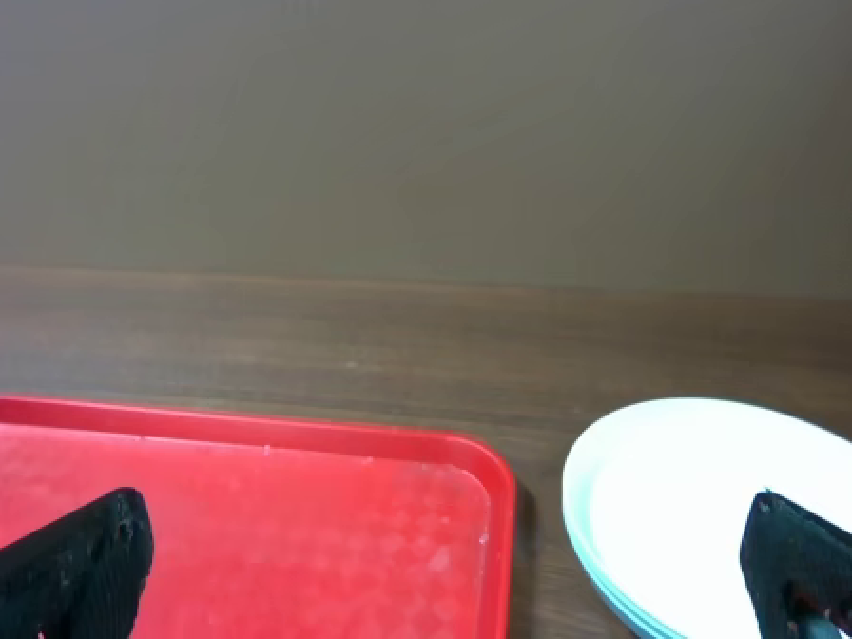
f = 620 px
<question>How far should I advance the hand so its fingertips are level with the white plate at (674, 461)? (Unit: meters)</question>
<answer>0.227 m</answer>
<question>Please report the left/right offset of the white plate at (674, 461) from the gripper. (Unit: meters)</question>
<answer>Right 0.136 m</answer>
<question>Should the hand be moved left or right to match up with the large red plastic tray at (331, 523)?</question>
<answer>Left</answer>
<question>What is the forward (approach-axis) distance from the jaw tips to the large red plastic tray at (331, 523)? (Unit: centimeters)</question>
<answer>18.4 cm</answer>
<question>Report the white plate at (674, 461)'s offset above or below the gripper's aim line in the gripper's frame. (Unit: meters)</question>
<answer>Down 0.176 m</answer>
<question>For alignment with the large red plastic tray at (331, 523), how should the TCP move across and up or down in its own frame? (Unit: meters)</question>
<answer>Left 0.065 m, down 0.185 m</answer>
